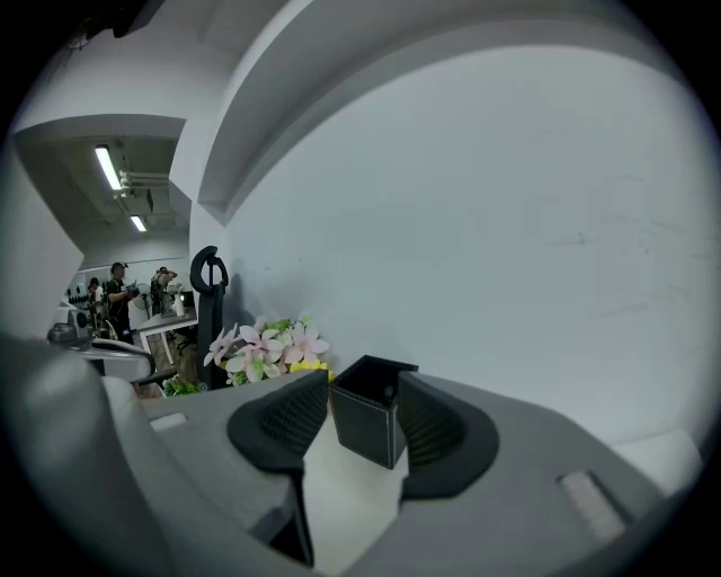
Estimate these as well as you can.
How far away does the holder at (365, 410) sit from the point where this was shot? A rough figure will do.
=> 0.16 m
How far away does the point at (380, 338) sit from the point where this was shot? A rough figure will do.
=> 0.25 m
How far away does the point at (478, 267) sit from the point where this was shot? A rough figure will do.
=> 0.16 m
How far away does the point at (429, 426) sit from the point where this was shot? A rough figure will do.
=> 0.06 m
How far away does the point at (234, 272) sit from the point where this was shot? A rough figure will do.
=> 0.70 m
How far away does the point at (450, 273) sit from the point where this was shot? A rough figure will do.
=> 0.18 m
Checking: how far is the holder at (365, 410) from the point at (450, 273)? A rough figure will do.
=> 0.18 m
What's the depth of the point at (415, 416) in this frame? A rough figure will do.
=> 0.08 m
